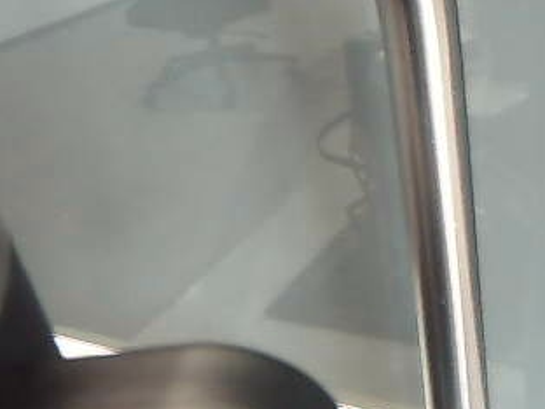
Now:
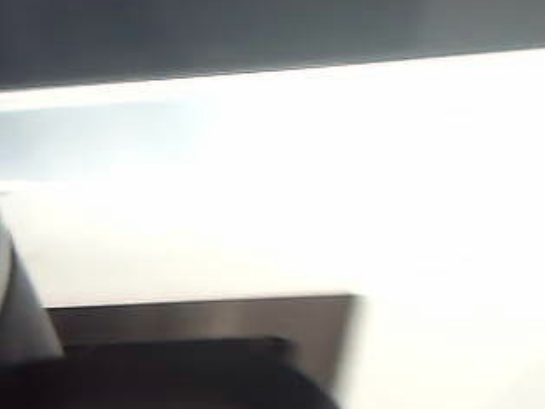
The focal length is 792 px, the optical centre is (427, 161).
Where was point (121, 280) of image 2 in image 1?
out of view
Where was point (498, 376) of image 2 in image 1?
out of view
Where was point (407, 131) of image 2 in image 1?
out of view
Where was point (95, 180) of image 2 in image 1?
out of view
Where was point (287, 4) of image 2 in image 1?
out of view
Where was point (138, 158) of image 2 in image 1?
out of view
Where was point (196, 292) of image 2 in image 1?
out of view
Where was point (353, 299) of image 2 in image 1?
out of view
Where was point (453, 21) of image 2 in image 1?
out of view
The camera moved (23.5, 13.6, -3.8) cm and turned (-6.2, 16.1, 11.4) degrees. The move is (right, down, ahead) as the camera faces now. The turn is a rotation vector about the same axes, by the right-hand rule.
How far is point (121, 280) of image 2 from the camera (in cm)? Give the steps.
Same point in image 1: out of view, so can't triangulate
Estimated depth ≈ 38.5 cm
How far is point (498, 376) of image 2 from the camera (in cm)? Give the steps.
Same point in image 1: out of view, so can't triangulate
Estimated depth ≈ 30.5 cm
